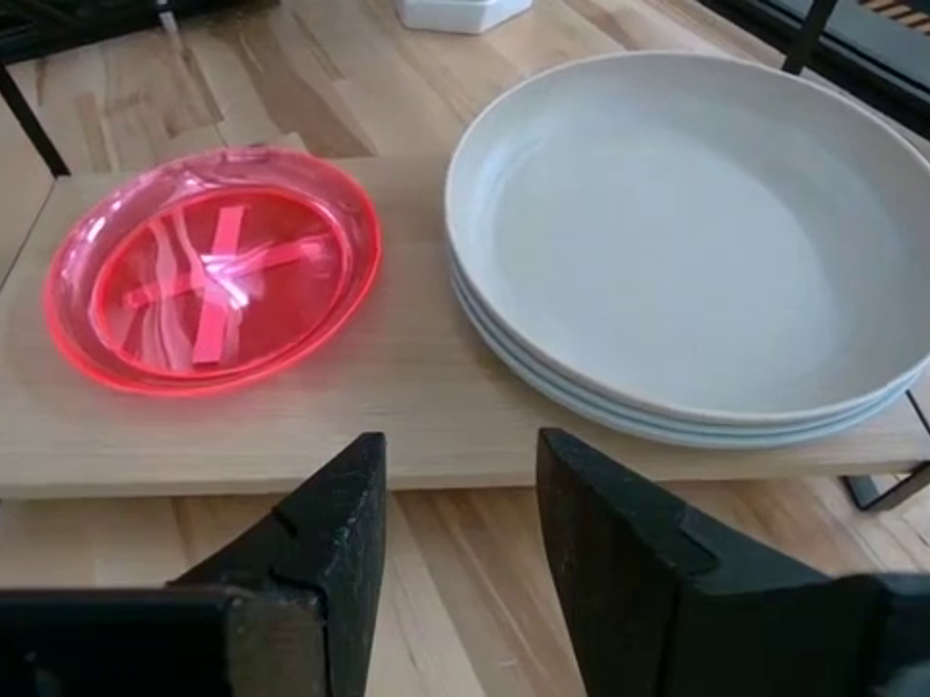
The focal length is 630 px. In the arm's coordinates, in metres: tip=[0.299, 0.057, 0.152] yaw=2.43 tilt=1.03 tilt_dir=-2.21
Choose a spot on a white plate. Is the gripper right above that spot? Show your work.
White plate: at (708, 233)
Going straight down, the gripper lands at: (476, 665)
Offset right in the picture ≈ 0.116 m
Offset up in the picture ≈ 0.162 m
Picture right, in the arm's axes = (cos(yaw), sin(yaw)) = (cos(2.43), sin(2.43)) = (-0.757, 0.653)
Picture up, in the arm's axes = (-sin(yaw), cos(yaw)) = (-0.653, -0.757)
Move = offset right * picture right + offset up * picture up = 0.116 * (-0.757, 0.653) + 0.162 * (-0.653, -0.757) = (-0.194, -0.047) m
New position = tip + move = (0.299, 0.057) + (-0.194, -0.047) = (0.105, 0.010) m
Length of the move = sqrt((-0.194)^2 + (-0.047)^2) = 0.200 m
Lined up (within 0.02 m)? 0.200 >= 0.02, so no
